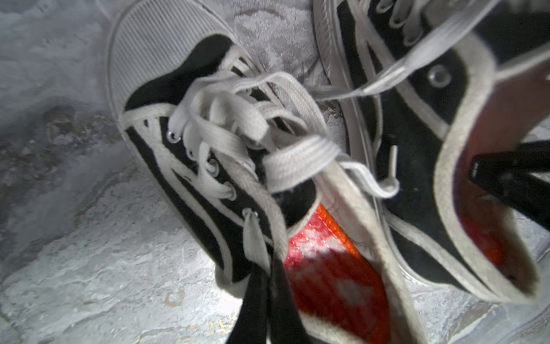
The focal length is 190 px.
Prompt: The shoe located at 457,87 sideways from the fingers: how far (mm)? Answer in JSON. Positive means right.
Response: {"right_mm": 81}

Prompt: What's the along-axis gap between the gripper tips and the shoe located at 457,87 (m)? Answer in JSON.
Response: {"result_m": 0.025}

